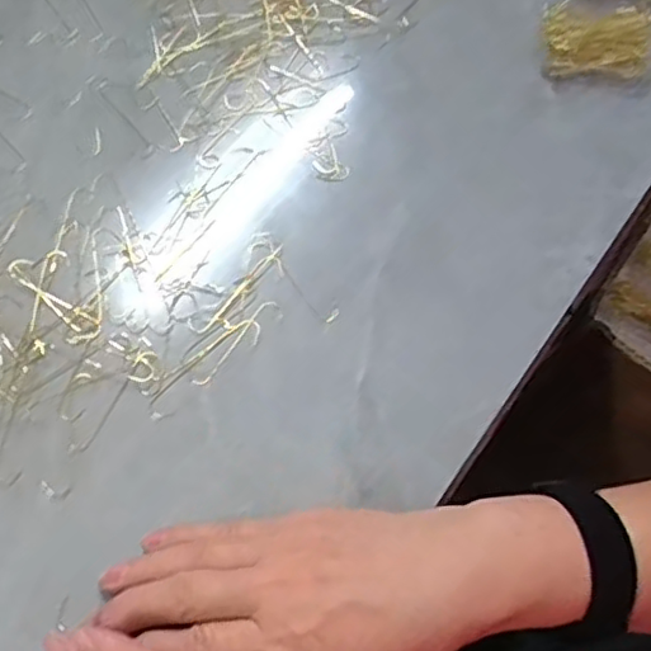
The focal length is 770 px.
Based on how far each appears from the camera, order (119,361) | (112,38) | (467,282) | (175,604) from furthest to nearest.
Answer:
(112,38), (467,282), (119,361), (175,604)

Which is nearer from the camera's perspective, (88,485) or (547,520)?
(547,520)

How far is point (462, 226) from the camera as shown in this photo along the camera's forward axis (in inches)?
17.59

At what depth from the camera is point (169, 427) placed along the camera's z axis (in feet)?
1.230

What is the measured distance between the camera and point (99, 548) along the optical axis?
0.344 meters

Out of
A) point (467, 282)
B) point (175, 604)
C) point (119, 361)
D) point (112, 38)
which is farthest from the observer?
point (112, 38)

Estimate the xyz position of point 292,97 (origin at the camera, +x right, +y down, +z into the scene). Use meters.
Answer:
(-0.021, -0.142, 0.483)

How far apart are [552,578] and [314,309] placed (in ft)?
0.592

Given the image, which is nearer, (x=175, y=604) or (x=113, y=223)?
(x=175, y=604)

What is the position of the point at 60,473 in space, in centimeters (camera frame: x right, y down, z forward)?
(-12.7, 7.1, 36.0)

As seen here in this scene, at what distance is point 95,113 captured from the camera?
18.22 inches

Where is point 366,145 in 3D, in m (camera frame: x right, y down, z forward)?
(0.024, -0.107, 0.465)

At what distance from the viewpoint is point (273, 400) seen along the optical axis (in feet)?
1.269

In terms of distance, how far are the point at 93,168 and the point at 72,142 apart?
0.075 ft

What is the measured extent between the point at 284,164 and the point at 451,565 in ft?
0.828

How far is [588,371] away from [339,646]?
11.74 inches

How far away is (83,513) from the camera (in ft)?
1.156

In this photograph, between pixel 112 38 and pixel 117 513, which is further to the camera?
pixel 112 38

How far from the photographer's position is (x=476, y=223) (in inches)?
17.63

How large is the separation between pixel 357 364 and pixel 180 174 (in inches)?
6.13

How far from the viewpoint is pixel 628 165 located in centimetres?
48.1

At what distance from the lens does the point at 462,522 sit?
1.074 ft

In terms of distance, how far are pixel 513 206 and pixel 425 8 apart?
16.8 centimetres
